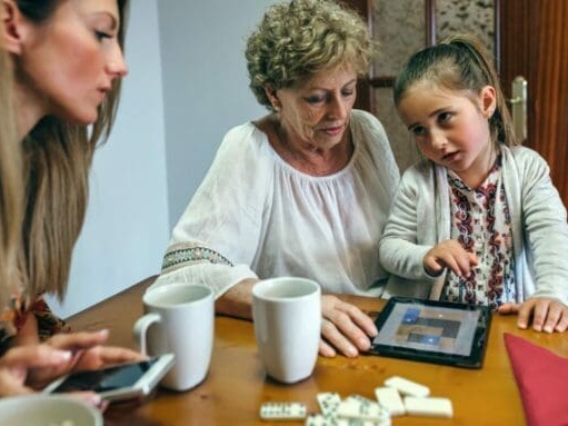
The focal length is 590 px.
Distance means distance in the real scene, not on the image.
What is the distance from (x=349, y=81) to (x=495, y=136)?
0.39 m

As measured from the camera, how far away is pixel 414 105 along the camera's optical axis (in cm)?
133

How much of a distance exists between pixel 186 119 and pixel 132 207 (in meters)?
0.54

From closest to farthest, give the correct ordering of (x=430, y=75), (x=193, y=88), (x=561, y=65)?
(x=430, y=75) < (x=561, y=65) < (x=193, y=88)

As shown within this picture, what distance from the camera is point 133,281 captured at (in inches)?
115

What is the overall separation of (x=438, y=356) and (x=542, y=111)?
1.74 meters

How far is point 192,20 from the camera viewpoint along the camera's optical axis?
2.95 meters

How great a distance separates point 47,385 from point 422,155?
100cm

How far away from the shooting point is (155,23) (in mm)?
2993

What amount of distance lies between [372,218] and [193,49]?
187cm

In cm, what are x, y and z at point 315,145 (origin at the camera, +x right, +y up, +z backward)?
(7, 16, -141)

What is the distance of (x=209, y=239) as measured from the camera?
1.25 meters

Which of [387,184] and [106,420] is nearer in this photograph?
[106,420]

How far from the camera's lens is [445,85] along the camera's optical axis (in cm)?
133

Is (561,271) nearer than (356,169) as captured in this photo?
Yes

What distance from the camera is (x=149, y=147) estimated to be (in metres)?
3.00

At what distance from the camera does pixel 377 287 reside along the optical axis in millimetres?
1391

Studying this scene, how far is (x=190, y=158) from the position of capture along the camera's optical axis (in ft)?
10.2

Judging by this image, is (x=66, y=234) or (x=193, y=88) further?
(x=193, y=88)

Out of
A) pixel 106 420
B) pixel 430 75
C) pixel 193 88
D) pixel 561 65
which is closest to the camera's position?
pixel 106 420

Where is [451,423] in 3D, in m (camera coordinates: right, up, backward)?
(0.19, -0.24, -0.68)

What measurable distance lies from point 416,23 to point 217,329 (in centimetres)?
182

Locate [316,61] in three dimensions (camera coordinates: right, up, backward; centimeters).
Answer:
(7, 33, -128)
